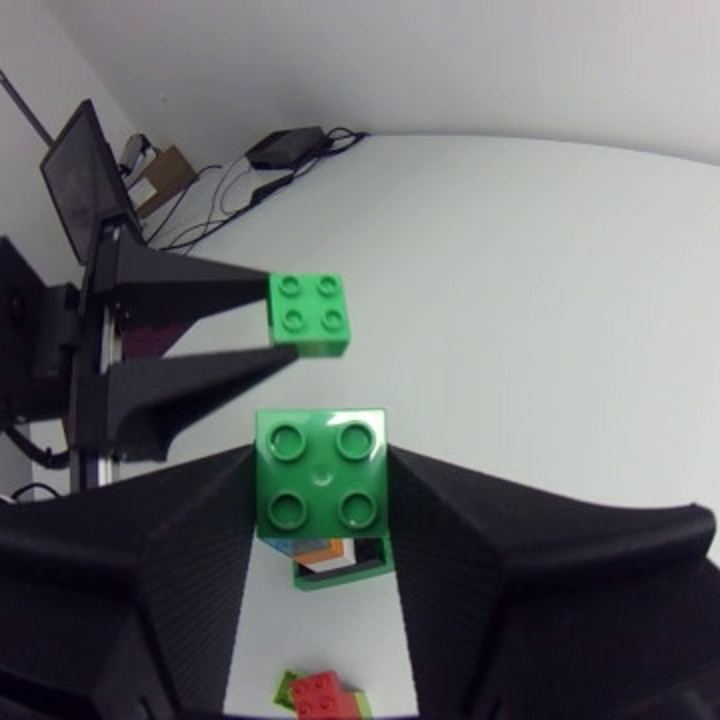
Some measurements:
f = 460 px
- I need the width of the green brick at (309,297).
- 0.032m
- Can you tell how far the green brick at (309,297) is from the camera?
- 0.192m
